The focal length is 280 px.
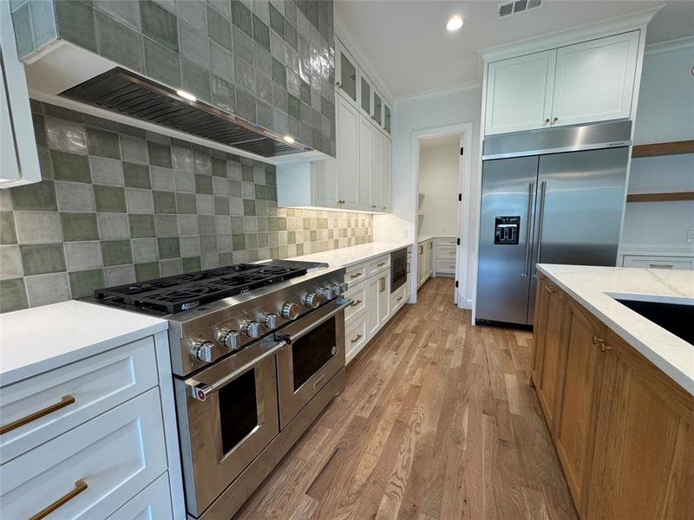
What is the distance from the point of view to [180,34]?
1.01 metres

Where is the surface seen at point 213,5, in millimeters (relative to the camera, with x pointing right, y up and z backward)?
(-526, 1007, -1112)

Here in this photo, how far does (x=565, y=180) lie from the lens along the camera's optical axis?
2.67 meters

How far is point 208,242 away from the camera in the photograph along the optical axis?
1.64m

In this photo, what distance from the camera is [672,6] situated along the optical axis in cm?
226

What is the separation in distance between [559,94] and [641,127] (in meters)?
1.14

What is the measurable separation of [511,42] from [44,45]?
341cm

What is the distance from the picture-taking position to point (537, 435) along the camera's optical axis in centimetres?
159

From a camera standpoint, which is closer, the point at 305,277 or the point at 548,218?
the point at 305,277

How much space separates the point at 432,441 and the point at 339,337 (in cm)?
78

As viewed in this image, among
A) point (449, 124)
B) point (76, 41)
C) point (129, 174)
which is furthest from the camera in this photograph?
point (449, 124)

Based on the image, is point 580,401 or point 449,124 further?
point 449,124

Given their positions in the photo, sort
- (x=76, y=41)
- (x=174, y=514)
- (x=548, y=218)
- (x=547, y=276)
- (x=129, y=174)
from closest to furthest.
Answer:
(x=76, y=41)
(x=174, y=514)
(x=129, y=174)
(x=547, y=276)
(x=548, y=218)

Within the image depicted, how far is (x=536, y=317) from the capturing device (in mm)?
1962

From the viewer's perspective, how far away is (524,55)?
2723 millimetres

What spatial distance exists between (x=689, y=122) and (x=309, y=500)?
4.62 metres

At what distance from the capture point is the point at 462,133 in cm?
362

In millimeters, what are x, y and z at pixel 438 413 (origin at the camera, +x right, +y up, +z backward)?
(578, -973, -1777)

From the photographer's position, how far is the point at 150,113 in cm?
117

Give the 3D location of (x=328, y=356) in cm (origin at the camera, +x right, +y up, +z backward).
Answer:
(-12, -60, -176)

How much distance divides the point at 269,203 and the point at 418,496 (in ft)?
6.26

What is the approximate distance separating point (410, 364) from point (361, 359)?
428 mm

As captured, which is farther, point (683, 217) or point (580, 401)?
point (683, 217)
